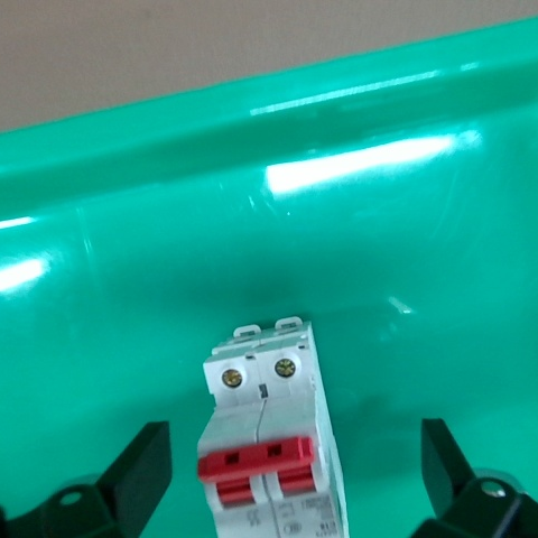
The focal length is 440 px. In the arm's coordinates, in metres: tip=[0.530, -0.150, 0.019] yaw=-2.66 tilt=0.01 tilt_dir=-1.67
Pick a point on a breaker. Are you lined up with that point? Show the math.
Breaker: pixel (268, 456)
Spot straight below the gripper: (295, 428)
Error right in the picture ≈ -0.005 m
Error up in the picture ≈ 0.015 m, after correcting for the viewing angle (in raw pixels, the point is below the landing spot)
Picture right, in the arm's axes = (cos(yaw), sin(yaw)) = (cos(-2.66), sin(-2.66)) = (-0.886, -0.463)
Picture up, in the arm's axes = (-sin(yaw), cos(yaw)) = (0.463, -0.886)
Move = error right · picture right + error up · picture up = -0.005 · (-0.886, -0.463) + 0.015 · (0.463, -0.886) = (0.011, -0.011) m
New position = tip + move = (0.530, -0.150) + (0.011, -0.011) = (0.541, -0.161) m
Length of the move = √(0.011² + (-0.011)²) = 0.016 m
Lined up (within 0.02 m)? 0.016 < 0.02, so yes
